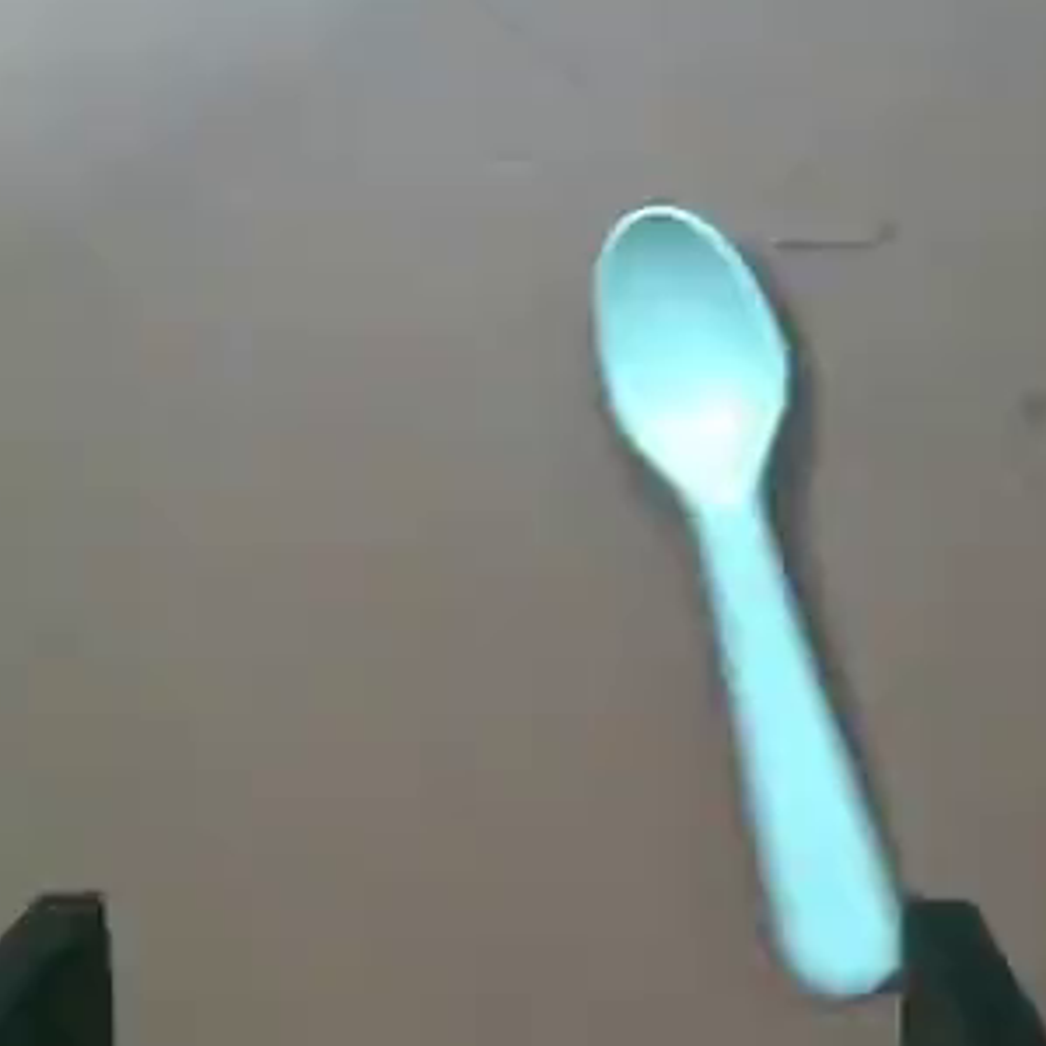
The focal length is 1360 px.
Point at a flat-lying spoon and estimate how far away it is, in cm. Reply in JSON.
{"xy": [736, 578], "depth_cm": 27.3}
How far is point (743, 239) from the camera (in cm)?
26.1
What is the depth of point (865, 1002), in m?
0.285
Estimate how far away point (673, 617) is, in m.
0.280
